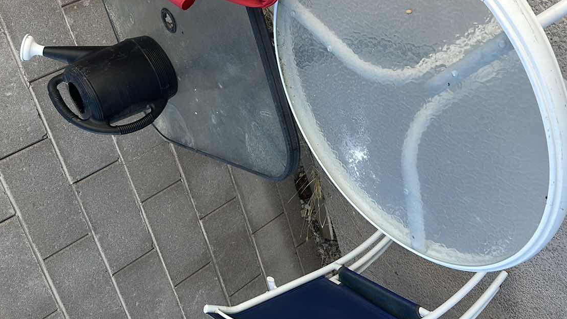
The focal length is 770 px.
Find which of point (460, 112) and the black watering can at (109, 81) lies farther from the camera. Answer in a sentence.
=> Ranking point (460, 112) and the black watering can at (109, 81) by depth, the farther comes out as the black watering can at (109, 81).
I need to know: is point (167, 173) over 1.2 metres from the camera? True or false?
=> True.
